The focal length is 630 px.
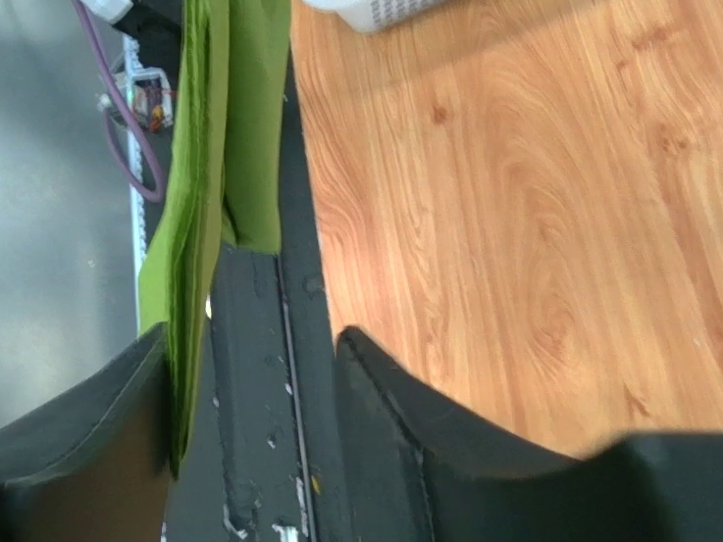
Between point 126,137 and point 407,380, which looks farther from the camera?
point 126,137

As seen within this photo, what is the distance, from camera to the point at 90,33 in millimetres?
594

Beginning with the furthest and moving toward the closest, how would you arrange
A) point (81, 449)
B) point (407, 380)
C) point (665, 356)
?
point (665, 356) → point (407, 380) → point (81, 449)

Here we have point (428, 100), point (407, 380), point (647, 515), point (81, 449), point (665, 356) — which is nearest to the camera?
point (647, 515)

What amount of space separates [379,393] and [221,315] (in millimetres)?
438

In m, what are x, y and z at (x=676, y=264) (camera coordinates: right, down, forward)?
(0.221, -0.005, 0.491)

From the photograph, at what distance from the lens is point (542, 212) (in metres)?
0.513

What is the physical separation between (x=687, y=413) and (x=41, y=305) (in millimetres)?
524

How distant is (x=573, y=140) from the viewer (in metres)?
0.522

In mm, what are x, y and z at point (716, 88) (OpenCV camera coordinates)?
(261, -137, 516)

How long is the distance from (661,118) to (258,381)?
1.215 feet

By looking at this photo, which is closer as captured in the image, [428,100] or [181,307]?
[181,307]

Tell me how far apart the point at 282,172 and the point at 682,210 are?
0.307 metres

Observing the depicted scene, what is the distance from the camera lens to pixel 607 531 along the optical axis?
4.4cm

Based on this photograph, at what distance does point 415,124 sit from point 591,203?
150 millimetres

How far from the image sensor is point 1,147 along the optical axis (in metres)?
0.599

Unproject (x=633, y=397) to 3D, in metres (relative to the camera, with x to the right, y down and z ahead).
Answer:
(0.185, 0.087, 0.473)

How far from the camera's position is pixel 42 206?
0.576 metres

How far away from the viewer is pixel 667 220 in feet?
1.636

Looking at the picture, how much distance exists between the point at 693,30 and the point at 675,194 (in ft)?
0.440

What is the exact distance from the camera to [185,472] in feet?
1.624

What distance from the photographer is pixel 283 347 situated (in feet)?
1.686

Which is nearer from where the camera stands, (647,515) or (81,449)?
(647,515)
